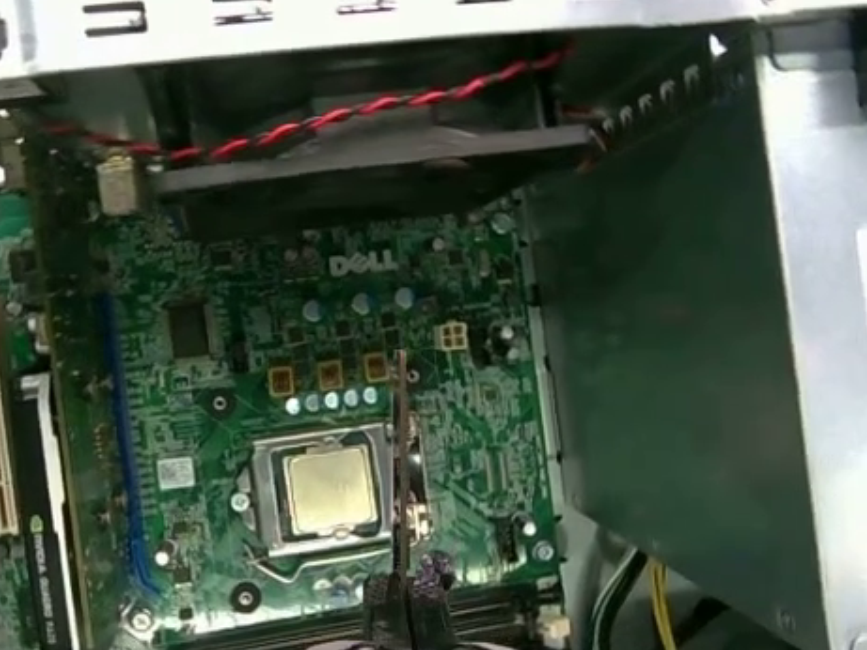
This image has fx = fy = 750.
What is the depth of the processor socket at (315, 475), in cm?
28.6
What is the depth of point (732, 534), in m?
0.190
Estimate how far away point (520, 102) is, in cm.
15.3
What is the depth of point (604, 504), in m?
0.270
